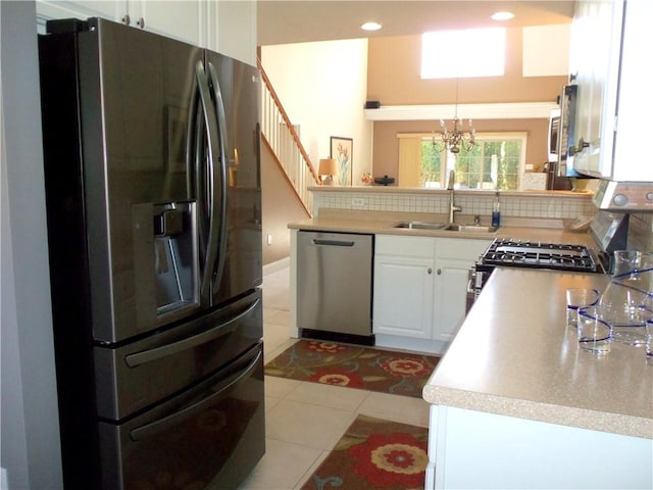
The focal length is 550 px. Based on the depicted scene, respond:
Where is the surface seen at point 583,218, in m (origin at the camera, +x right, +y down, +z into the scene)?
(1.79, -0.18, 3.82)

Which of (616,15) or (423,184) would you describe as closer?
(616,15)

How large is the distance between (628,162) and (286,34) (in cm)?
388

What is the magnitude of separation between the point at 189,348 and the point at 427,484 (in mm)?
880

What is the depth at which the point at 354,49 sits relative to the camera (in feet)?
36.2

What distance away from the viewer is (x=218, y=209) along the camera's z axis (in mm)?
1830

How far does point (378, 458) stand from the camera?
2480 mm

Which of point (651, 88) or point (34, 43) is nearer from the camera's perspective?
point (651, 88)

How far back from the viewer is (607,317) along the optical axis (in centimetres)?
162

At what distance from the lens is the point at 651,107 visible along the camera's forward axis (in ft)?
3.94

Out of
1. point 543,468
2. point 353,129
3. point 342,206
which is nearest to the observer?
point 543,468

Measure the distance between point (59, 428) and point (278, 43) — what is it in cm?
413

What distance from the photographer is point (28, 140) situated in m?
1.47

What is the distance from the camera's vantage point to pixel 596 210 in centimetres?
373

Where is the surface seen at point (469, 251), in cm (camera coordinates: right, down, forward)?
(93, 4, 356)

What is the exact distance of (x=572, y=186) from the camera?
20.7ft

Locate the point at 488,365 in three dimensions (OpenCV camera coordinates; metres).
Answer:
(0.38, 0.28, 1.27)

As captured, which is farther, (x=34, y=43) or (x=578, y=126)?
(x=578, y=126)

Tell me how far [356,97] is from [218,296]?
995 cm

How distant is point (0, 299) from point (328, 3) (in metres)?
3.03

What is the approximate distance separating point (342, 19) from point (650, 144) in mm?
3334

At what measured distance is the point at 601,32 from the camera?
1536 millimetres

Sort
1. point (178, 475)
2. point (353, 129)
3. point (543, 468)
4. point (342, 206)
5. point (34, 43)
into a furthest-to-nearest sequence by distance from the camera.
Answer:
point (353, 129) > point (342, 206) > point (178, 475) > point (34, 43) > point (543, 468)
